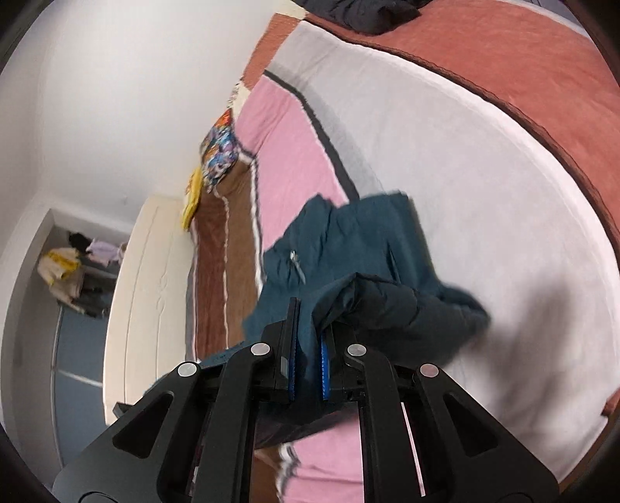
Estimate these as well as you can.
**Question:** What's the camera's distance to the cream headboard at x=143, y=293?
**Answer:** Approx. 119.7 centimetres

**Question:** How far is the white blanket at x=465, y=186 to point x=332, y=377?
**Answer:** Approx. 32.4 centimetres

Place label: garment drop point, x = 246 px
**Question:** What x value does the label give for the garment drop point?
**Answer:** 246 px

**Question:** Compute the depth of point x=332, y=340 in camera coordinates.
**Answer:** Approx. 8.9 centimetres

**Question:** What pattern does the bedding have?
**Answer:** It has wide bands of different colours, including pink, brown, pale grey and rust red.

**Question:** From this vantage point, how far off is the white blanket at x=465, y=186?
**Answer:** Approx. 27.2 centimetres

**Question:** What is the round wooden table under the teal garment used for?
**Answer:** It's not a table; the garment is on a bed.

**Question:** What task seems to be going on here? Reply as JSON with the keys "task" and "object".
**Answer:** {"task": "handling or folding clothing", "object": "dark teal garment"}

